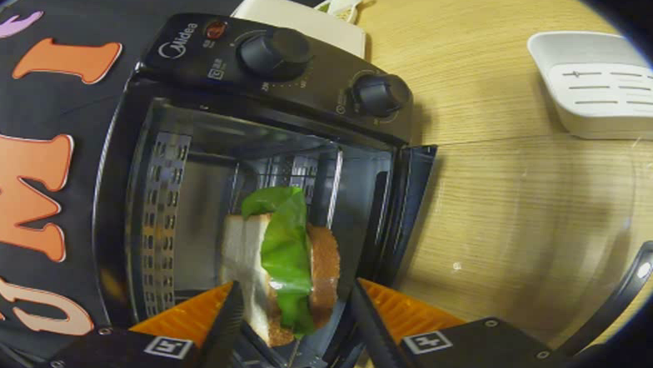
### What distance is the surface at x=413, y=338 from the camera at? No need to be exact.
7 centimetres

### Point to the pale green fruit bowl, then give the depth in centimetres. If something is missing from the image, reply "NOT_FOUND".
NOT_FOUND

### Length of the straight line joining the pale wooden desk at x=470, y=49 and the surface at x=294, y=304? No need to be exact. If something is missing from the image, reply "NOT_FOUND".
25 centimetres

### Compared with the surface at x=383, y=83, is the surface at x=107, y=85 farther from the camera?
Yes

